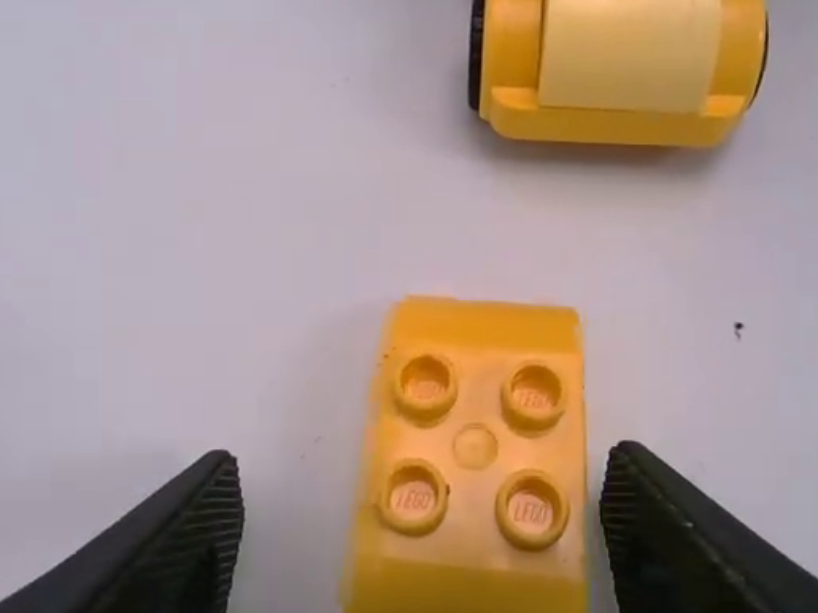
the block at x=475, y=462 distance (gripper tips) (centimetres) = 1.1
